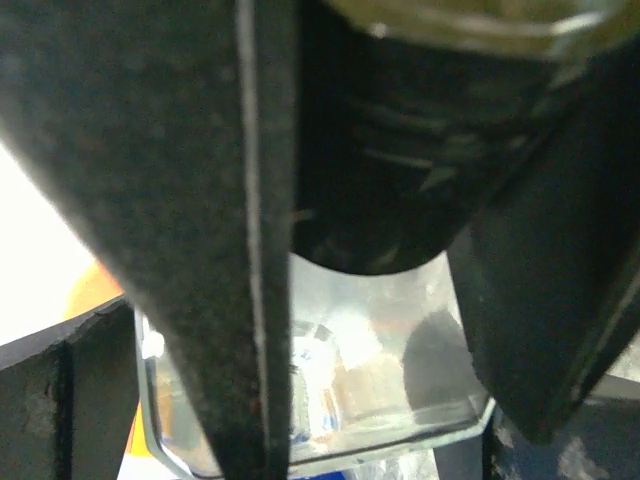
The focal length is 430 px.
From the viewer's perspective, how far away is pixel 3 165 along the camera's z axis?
512mm

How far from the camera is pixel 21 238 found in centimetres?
53.9

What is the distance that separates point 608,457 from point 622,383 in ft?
0.066

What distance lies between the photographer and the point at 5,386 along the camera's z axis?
0.218 feet

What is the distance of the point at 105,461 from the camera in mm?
103

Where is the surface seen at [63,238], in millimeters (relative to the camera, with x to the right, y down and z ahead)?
(-344, -2, 559)

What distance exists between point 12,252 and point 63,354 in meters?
0.573

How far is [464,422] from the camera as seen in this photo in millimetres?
90

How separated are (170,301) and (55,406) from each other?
6.1 centimetres

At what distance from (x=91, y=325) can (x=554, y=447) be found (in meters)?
0.095

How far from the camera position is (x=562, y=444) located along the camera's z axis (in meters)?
0.063

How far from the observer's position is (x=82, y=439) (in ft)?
0.300

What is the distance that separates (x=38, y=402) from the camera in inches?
2.96

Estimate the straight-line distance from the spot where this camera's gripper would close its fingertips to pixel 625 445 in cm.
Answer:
10.7

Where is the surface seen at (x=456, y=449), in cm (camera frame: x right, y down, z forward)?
(3.2, 5.0, 10.3)

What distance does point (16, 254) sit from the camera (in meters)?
0.541

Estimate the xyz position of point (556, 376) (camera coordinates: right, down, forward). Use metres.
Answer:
(0.028, 0.016, 0.051)
